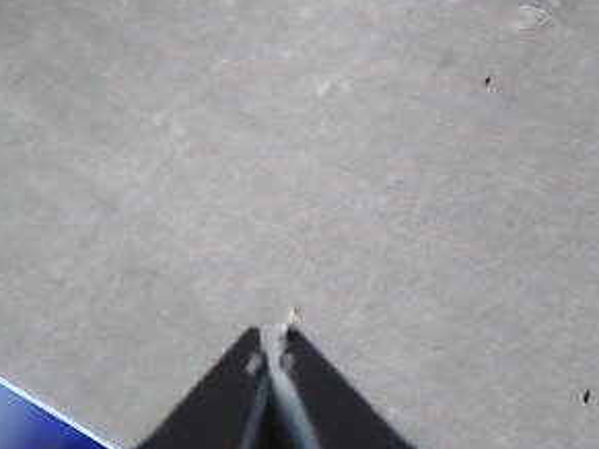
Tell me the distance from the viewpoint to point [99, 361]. Close to 46.9 centimetres.
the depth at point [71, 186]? Approximately 50.1 centimetres.
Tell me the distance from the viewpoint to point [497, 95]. Its depth is about 48.1 centimetres.
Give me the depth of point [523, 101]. Close to 47.8 centimetres.
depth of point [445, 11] Its depth is about 50.1 centimetres.
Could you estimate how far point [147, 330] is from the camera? It's 47.1 centimetres away.
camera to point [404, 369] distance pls Estimated at 44.6 centimetres.
